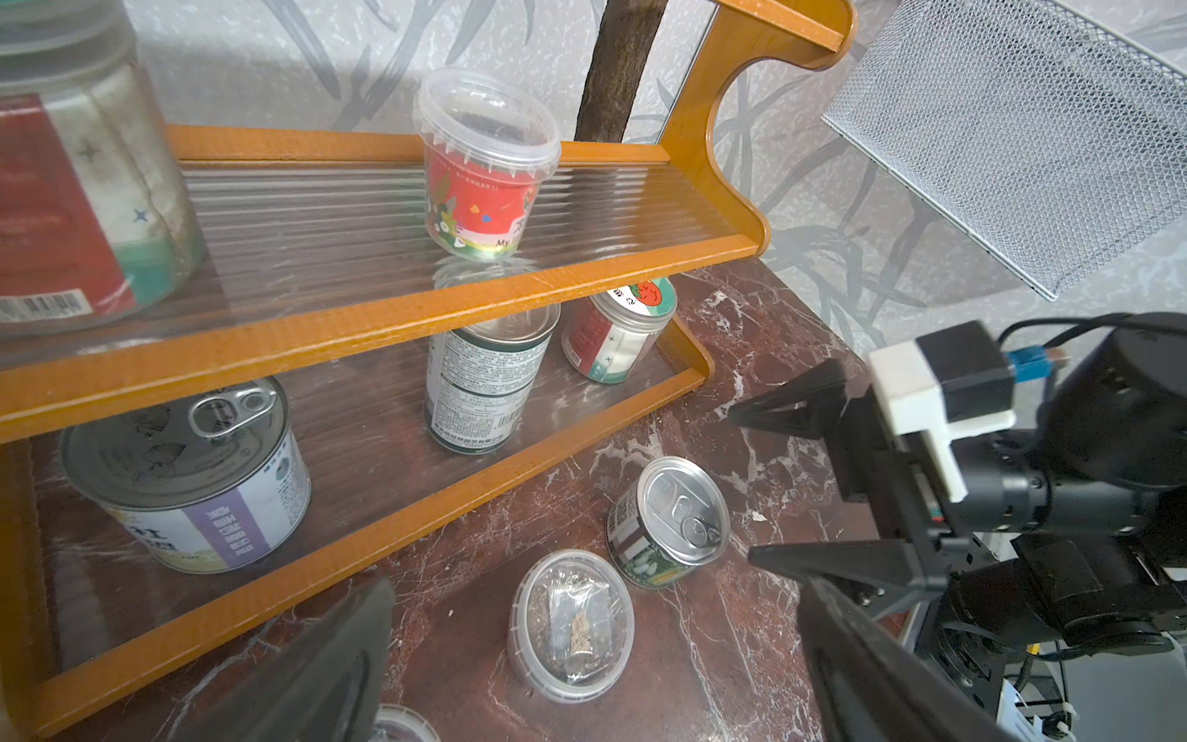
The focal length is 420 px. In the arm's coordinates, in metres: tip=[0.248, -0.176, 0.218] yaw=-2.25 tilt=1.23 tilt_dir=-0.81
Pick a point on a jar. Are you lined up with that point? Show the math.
Jar: at (101, 238)
Spot straight below the gripper: (464, 704)
Gap right in the image ≈ -0.155 m
Gap up in the image ≈ 0.088 m
Image right, in the arm's axes = (cos(yaw), sin(yaw)) = (cos(-2.25), sin(-2.25)) = (-0.628, -0.778)
Image up, in the arm's axes = (-sin(yaw), cos(yaw)) = (0.778, -0.628)
Move = gap right * image right + gap up * image up = -0.155 * (-0.628, -0.778) + 0.088 * (0.778, -0.628) = (0.166, 0.065) m
Goal = tip + move = (0.248, -0.176) + (0.166, 0.065) = (0.414, -0.111) m
Length of the move = sqrt(0.166^2 + 0.065^2) = 0.178 m
Lined up (within 0.02 m)? 0.178 >= 0.02, so no
